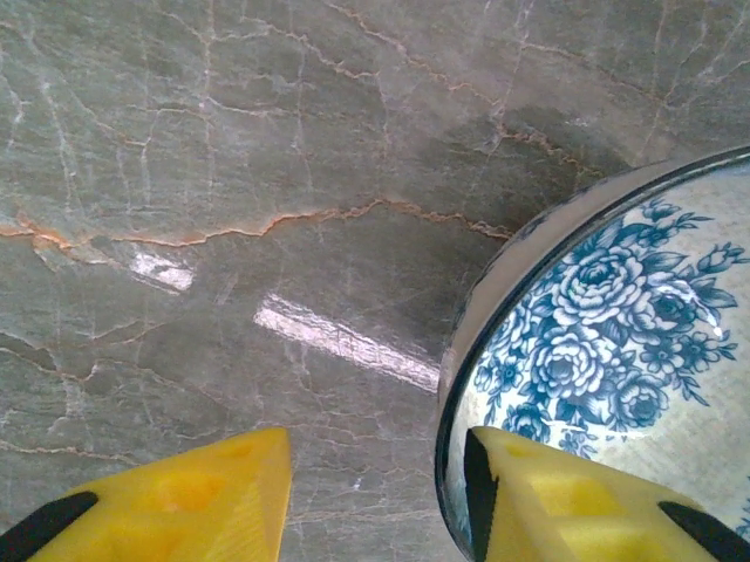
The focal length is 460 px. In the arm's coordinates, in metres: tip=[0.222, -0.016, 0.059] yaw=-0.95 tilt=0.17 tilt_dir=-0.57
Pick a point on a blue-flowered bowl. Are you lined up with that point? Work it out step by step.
Blue-flowered bowl: at (609, 316)
Where the gripper would land: (349, 333)
Error right in the picture: about 0.078 m
Error up in the picture: about 0.004 m
Picture right, in the arm's axes = (cos(yaw), sin(yaw)) = (cos(-0.95), sin(-0.95)) = (0.582, -0.813)
Picture up, in the arm's axes = (-sin(yaw), cos(yaw)) = (0.813, 0.582)
Move = error right * picture right + error up * picture up = 0.078 * (0.582, -0.813) + 0.004 * (0.813, 0.582) = (0.049, -0.061) m
New position = tip + move = (0.222, -0.016) + (0.049, -0.061) = (0.271, -0.077) m
Distance to move = sqrt(0.049^2 + (-0.061)^2) = 0.078 m
Lined up (within 0.02 m)? 0.078 >= 0.02, so no
